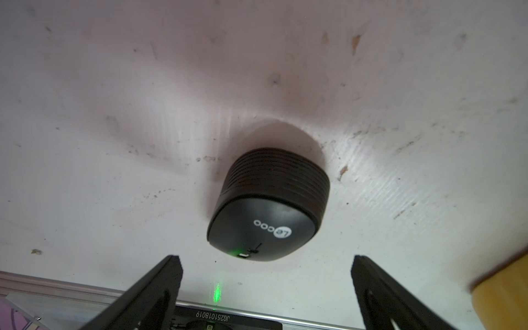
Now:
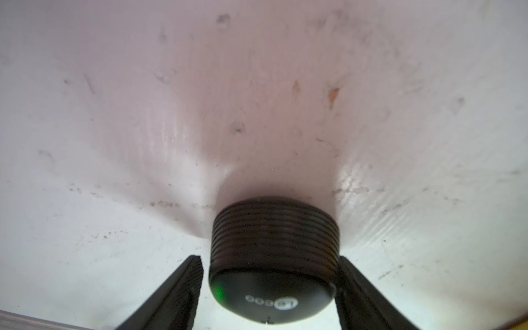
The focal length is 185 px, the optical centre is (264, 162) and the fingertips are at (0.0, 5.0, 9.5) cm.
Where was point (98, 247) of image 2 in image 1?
[149, 207]
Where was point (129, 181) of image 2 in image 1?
[180, 139]
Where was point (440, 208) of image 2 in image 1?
[447, 142]
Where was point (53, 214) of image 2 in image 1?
[113, 177]
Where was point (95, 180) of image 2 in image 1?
[151, 141]
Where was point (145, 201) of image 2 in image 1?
[192, 157]
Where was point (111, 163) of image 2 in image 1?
[166, 123]
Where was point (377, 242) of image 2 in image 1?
[392, 181]
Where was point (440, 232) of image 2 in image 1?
[448, 166]
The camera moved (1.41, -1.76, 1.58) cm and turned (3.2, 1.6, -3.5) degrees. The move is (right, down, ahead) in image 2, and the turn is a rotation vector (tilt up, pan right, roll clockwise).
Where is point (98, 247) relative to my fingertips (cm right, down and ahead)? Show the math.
Match in image 1: (149, 207)
Lens distortion: small
Corrected for the turn = (149, 207) rotated by (-3.2, -1.6, 3.5) degrees = (137, 211)
Disparity in x = 137 - 98 = 39 px
Pixels from centre = 137 - 264 = -127 px
Depth = (focal length * move right - pixels from centre * move ahead) / disparity = (185 * 1.41 - (-127) * 1.58) / 39 = (260.85 - (-200.66)) / 39 = 461.51 / 39 = 11.8 cm
Right of the camera: about -10.6 cm
Down from the camera: about 5.1 cm
From the fingertips = (right, down, depth) - fingertips = (-10.6, 5.1, 11.8) - (0.0, 5.0, 9.5) = (-10.6, 0.1, 2.3) cm
Is that point where the fingertips would close? no
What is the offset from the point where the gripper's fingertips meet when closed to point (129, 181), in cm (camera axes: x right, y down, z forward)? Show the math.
Match in image 1: (180, 139)
Lens distortion: small
Corrected for the turn = (180, 139) rotated by (-3.2, -1.6, 3.5) degrees = (175, 144)
Disparity in x = 175 - 129 = 46 px
Pixels from centre = 175 - 264 = -89 px
Depth = (focal length * move right - pixels from centre * move ahead) / disparity = (185 * 1.41 - (-89) * 1.58) / 46 = (260.85 - (-140.62)) / 46 = 401.47 / 46 = 8.7 cm
Right of the camera = (x - centre x) * depth / focal length = (129 - 264) * 8.7 / 185 = -6.3 cm
Down from the camera = (y - centre y) * depth / focal length = (181 - 162) * 8.7 / 185 = 0.9 cm
From the fingertips = (right, down, depth) - fingertips = (-6.3, 0.9, 8.7) - (0.0, 5.0, 9.5) = (-6.3, -4.1, -0.8) cm
Is that point where the fingertips would close? no
